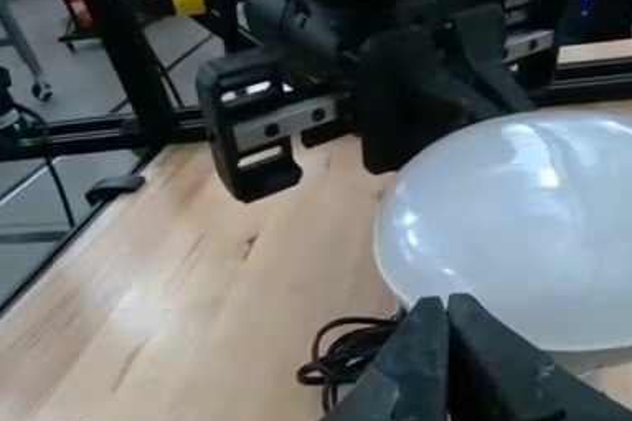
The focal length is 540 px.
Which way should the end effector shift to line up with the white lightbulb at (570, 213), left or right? Right for the white lightbulb at (570, 213).
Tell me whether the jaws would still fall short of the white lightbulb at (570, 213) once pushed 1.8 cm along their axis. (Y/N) Y
